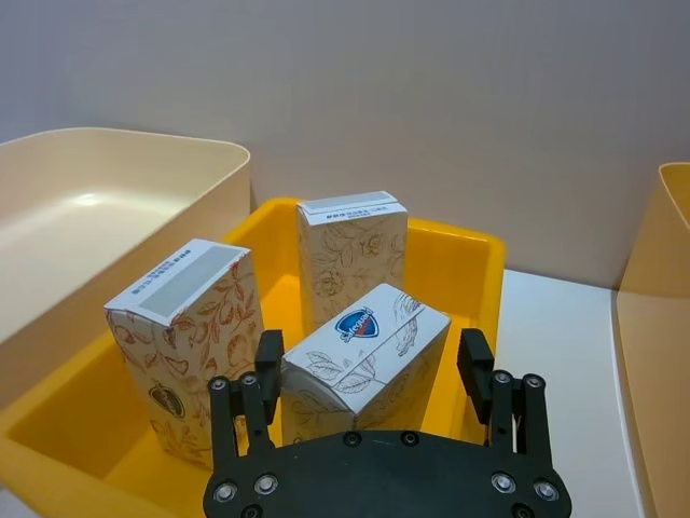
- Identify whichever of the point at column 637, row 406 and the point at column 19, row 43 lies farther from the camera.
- the point at column 19, row 43
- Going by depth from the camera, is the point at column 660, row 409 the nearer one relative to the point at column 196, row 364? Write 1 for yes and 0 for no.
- 0
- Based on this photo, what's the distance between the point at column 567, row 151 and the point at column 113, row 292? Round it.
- 0.33 m
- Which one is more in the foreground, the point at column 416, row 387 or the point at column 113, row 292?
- the point at column 416, row 387
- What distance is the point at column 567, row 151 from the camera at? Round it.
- 0.33 m
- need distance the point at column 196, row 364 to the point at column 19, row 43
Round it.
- 0.48 m
